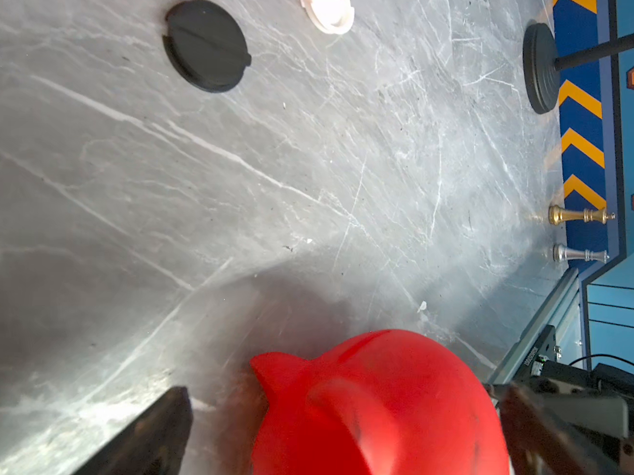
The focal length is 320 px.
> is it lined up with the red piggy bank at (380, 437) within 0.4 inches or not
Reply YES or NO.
NO
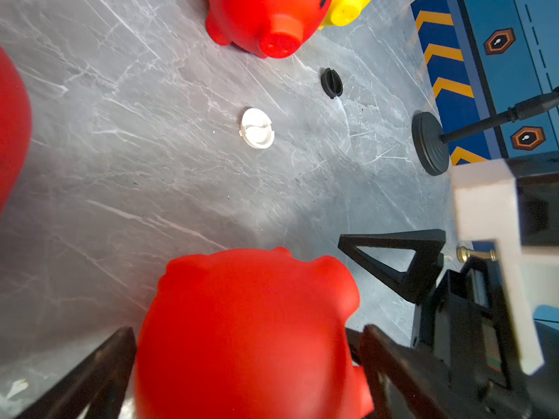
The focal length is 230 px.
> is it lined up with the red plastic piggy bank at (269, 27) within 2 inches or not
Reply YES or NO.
NO
